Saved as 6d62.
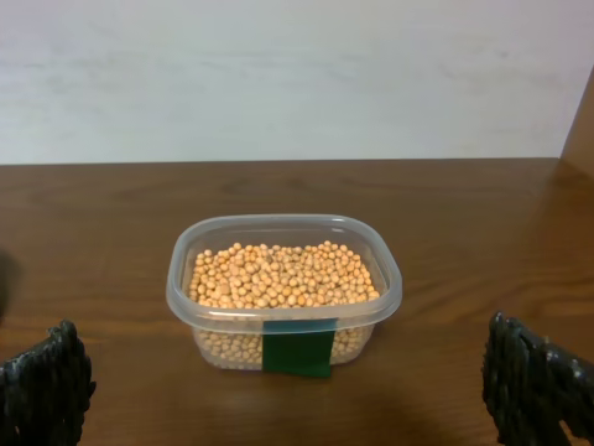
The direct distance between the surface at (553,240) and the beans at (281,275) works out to 34.7 centimeters.
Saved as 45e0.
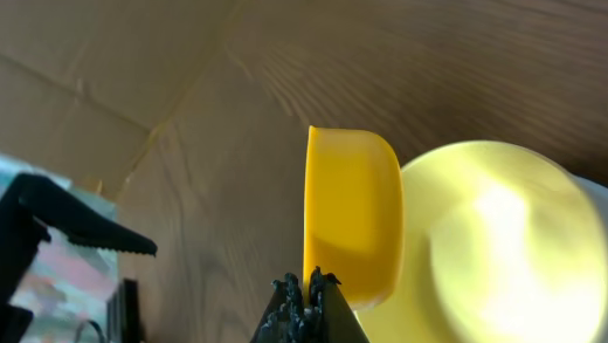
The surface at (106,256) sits 100.9 centimeters from the camera.
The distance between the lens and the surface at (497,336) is 18.2 centimeters.
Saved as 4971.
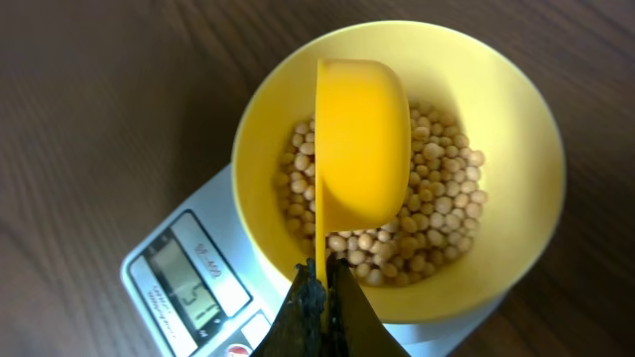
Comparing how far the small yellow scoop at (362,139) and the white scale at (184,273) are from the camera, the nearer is the small yellow scoop.
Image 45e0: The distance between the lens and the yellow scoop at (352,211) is 10.6 centimeters.
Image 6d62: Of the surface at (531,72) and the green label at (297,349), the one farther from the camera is the surface at (531,72).
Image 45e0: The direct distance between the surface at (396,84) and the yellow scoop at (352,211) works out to 29.6 centimeters.
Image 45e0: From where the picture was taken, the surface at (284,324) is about 7.1 centimeters away.
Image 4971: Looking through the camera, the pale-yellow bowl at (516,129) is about 12.4 centimeters away.
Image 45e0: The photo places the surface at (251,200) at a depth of 47.5 centimeters.
